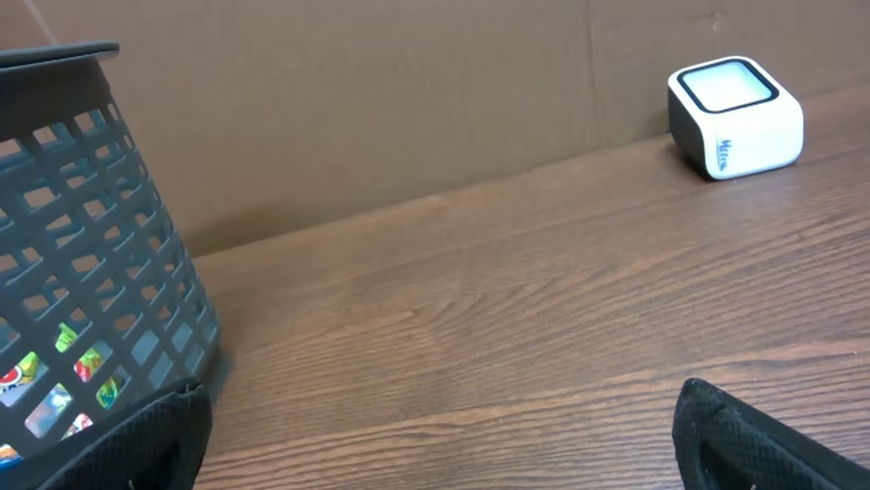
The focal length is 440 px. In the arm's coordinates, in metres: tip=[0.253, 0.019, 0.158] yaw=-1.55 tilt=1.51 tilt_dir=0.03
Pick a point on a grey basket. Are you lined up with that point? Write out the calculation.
Grey basket: pixel (98, 274)
Where the gripper would land if lowered straight down: below the picture
Error right in the picture ~ -0.222 m
Error up in the picture ~ 0.163 m
Picture right, in the arm's axes = (cos(yaw), sin(yaw)) = (cos(-1.55), sin(-1.55)) = (0.021, -1.000)
Picture up, in the arm's axes = (-sin(yaw), cos(yaw)) = (1.000, 0.021)
Move = error right * picture right + error up * picture up = -0.222 * (0.021, -1.000) + 0.163 * (1.000, 0.021) = (0.158, 0.225) m
Goal = tip + move = (0.253, 0.019) + (0.158, 0.225) = (0.411, 0.244) m
Length of the move = sqrt(0.158**2 + 0.225**2) = 0.275 m
Lined up (within 0.02 m)? 0.275 >= 0.02, so no
